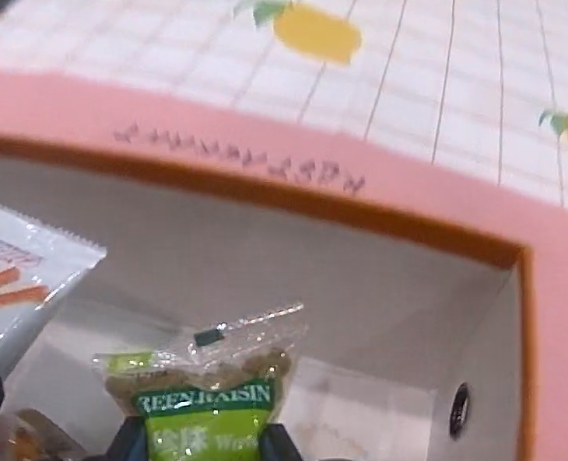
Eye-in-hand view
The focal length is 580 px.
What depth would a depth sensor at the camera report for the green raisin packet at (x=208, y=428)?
Its depth is about 0.134 m.
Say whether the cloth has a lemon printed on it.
Yes, a yellow lemon is printed on the cloth.
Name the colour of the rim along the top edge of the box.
The rim of the box is orange-brown.
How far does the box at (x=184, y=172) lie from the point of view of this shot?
Around 0.199 m.
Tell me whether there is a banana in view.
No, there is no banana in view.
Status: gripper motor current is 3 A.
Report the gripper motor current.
3 A
